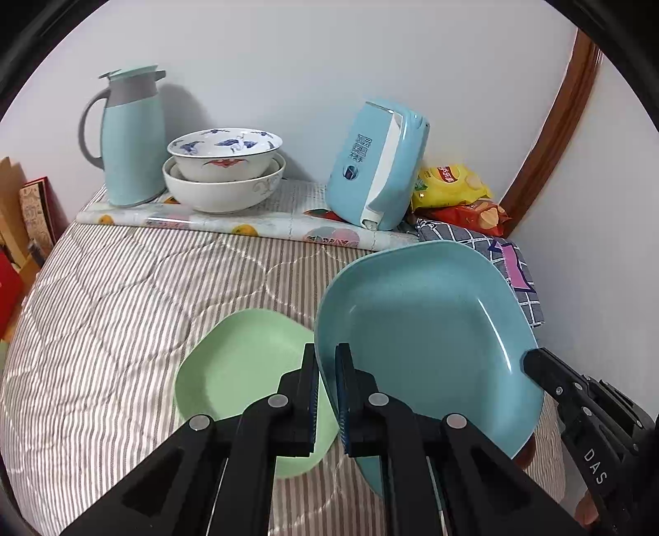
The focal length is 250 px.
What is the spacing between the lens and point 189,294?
27.2cm

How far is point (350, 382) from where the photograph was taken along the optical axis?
88mm

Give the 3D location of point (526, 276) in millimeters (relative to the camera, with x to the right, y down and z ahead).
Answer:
(402, -20, 389)

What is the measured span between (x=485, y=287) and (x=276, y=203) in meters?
0.357

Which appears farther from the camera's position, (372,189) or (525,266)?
(525,266)

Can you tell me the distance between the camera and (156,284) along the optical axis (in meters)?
0.267

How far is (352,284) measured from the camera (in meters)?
0.142

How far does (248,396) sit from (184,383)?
0.062m

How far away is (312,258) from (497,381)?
0.275 metres

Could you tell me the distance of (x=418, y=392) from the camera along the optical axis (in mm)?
131

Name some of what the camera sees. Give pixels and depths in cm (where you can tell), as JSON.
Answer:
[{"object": "green plate", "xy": [242, 371], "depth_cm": 22.5}, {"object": "teal thermos jug", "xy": [129, 136]}, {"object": "large blue square plate", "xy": [428, 330], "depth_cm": 15.0}]

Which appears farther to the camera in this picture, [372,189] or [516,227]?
[516,227]

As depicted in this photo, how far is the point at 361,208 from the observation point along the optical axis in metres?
0.376

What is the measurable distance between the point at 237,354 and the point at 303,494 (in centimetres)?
15.1

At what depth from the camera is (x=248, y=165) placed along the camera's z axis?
29.9cm

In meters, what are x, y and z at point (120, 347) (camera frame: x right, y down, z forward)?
(-0.227, 0.068, 0.207)

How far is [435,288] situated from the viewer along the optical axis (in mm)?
160

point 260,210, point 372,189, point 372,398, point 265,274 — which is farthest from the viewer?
point 260,210
